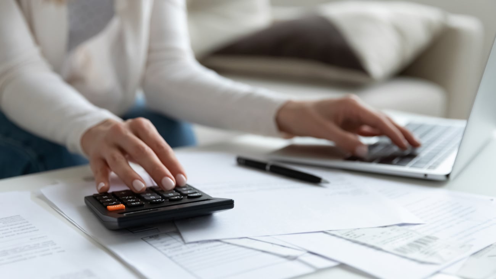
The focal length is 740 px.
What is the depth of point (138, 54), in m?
1.105
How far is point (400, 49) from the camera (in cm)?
187.7
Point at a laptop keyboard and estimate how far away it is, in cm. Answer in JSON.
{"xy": [421, 154], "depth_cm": 90.1}
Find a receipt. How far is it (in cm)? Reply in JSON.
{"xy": [405, 243], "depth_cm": 64.7}
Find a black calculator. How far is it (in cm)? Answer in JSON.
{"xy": [153, 206], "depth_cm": 67.1}
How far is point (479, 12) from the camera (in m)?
2.444
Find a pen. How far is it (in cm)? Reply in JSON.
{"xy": [279, 170], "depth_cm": 84.0}
